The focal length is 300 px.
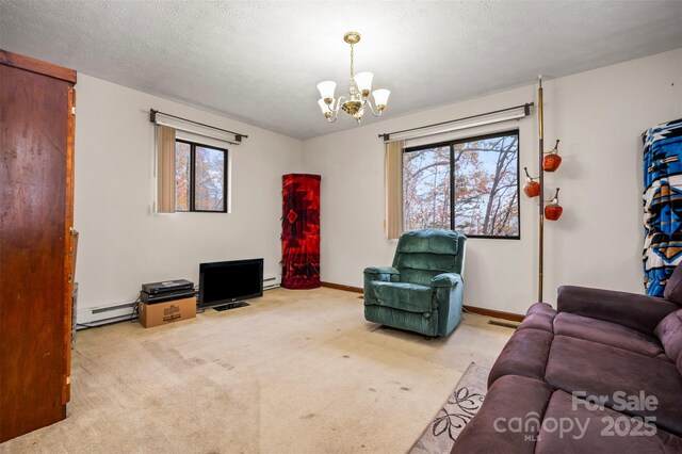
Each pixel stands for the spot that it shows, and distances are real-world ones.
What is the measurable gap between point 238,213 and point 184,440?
332cm

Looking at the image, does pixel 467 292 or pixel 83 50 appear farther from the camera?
pixel 467 292

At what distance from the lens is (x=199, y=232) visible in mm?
3998

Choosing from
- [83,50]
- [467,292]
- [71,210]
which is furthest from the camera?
[467,292]

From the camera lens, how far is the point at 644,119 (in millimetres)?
2693

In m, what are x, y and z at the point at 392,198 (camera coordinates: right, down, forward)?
(0.73, -0.40, 4.21)

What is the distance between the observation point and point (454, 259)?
10.4ft

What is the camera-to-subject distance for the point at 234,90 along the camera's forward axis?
3.40m

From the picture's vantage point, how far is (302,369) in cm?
219

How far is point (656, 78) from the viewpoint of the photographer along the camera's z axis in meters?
2.66

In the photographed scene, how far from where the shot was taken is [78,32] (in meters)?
2.38

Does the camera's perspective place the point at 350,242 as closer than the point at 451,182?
No

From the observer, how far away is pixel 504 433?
837 millimetres

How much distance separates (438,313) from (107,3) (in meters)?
3.44

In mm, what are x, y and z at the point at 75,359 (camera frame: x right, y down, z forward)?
(-2043, 1020, 2299)

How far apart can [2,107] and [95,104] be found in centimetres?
204

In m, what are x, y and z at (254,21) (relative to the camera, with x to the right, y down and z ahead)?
(-0.65, -1.53, 2.23)

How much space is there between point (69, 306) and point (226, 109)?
3.09 m

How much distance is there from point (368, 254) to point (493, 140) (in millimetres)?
2258

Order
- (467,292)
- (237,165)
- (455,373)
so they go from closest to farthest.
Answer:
(455,373) < (467,292) < (237,165)

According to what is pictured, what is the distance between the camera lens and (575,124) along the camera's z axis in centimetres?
301

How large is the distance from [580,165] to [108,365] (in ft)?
14.7

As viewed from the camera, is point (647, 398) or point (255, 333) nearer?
point (647, 398)
